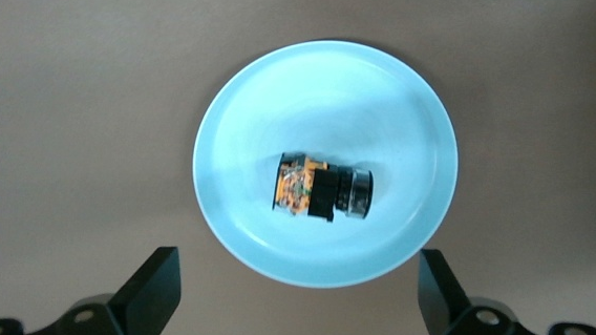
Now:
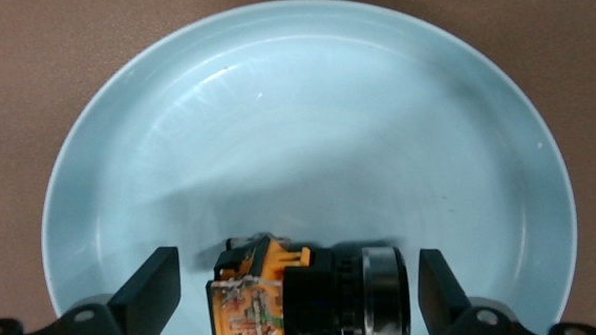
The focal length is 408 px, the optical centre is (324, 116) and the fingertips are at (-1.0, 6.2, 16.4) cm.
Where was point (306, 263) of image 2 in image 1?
[325, 168]
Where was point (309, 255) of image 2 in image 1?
[326, 165]
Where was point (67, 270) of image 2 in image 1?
[201, 157]
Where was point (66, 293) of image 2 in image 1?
[199, 169]
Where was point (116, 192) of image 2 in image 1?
[233, 122]
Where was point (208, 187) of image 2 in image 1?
[277, 124]
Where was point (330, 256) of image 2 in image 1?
[336, 168]
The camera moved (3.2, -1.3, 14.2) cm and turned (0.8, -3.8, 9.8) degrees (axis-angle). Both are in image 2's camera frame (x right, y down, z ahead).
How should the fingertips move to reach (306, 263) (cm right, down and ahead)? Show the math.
In image 1: (325, 168)
Lens distortion: small
Without the rotation = (325, 168) rotated by (-0.8, 3.8, -9.8) degrees = (361, 171)
Shift in y = 171 - 263 = -92 px
Pixels from centre = 171 - 116 = 55 px
Depth = (focal length * move down - pixels from centre * move ahead) / shift = (408 * (-1.3) - 55 * 14.2) / (-92) = (-530.4 - 781) / (-92) = -1311.4 / (-92) = 14.3 cm
Right of the camera = (x - centre x) * depth / focal length = (306 - 324) * 14.3 / 408 = -0.6 cm
Down from the camera = (y - centre y) * depth / focal length = (263 - 116) * 14.3 / 408 = 5.2 cm
From the fingertips = (right, down, depth) - fingertips = (-0.6, 5.2, 14.3) - (-1.0, 6.2, 16.4) = (0.4, -1.0, -2.1) cm
Between the fingers? maybe
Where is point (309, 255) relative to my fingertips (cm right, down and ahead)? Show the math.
In image 1: (326, 165)
Lens distortion: small
Without the rotation = (326, 165) rotated by (-0.8, 3.8, -9.8) degrees = (362, 168)
Shift in y = 168 - 255 = -87 px
Pixels from centre = 168 - 116 = 52 px
Depth = (focal length * move down - pixels from centre * move ahead) / shift = (408 * (-1.3) - 52 * 14.2) / (-87) = (-530.4 - 738.4) / (-87) = -1268.8 / (-87) = 14.6 cm
Right of the camera = (x - centre x) * depth / focal length = (309 - 324) * 14.6 / 408 = -0.5 cm
Down from the camera = (y - centre y) * depth / focal length = (255 - 116) * 14.6 / 408 = 5.0 cm
From the fingertips = (right, down, depth) - fingertips = (-0.5, 5.0, 14.6) - (-1.0, 6.2, 16.4) = (0.5, -1.2, -1.8) cm
Between the fingers? maybe
